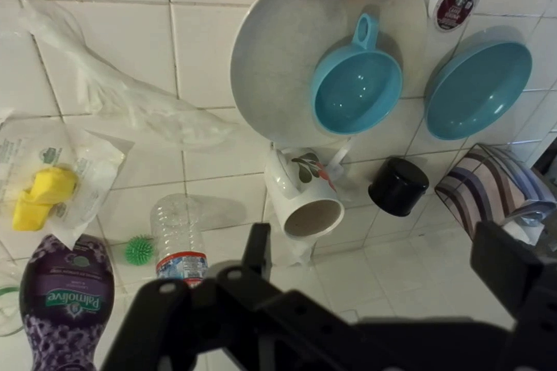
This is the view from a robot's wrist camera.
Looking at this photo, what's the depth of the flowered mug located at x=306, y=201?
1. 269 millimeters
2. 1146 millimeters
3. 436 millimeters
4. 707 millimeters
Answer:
3.
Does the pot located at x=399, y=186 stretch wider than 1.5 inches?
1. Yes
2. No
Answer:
1.
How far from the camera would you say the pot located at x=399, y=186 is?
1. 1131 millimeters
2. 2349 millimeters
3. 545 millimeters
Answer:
3.
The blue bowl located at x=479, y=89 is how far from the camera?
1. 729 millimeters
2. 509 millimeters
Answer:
2.
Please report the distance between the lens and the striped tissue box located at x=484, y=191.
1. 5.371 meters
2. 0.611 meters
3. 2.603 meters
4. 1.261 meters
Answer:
2.
